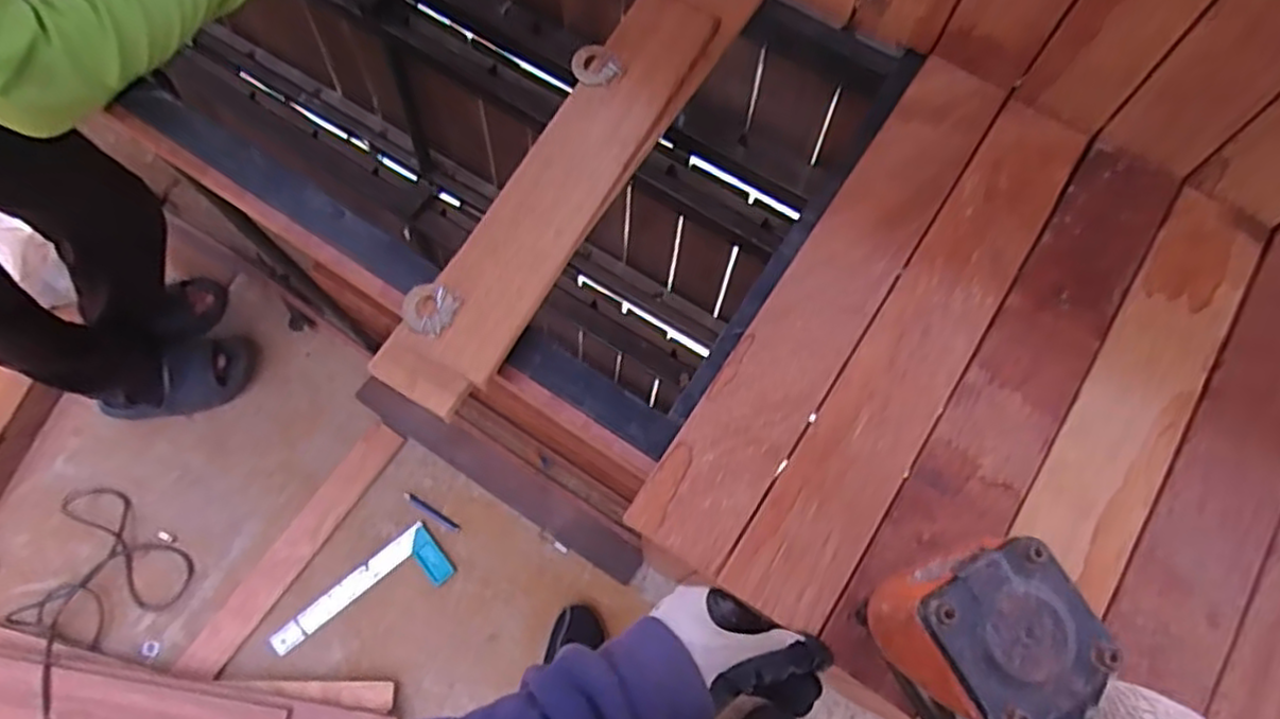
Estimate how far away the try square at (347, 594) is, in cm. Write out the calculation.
Opposite edges: (278, 655), (434, 536)
True span across the view: about 33.3 cm
Span in pixels = sqrt((434 - 278)^2 + (655 - 536)^2) = 196 px
Focal length: about 740 px
Distance from the camera = focal length * true span / span in pixels = 740 * 33.3 / 196 = 125.7 cm
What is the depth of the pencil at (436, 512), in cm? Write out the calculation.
Opposite edges: (405, 493), (459, 530)
True span across the view: about 11.6 cm
Span in pixels = sqrt((459 - 405)^2 + (530 - 493)^2) = 65 px
Distance from the camera = focal length * true span / span in pixels = 740 * 11.6 / 65 = 132.1 cm
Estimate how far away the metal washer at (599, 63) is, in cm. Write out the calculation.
Opposite edges: (570, 68), (623, 68)
True span across the view: about 4.0 cm
Span in pixels = 623 - 570 = 53 px
Distance from the camera = focal length * true span / span in pixels = 740 * 4.0 / 53 = 55.8 cm
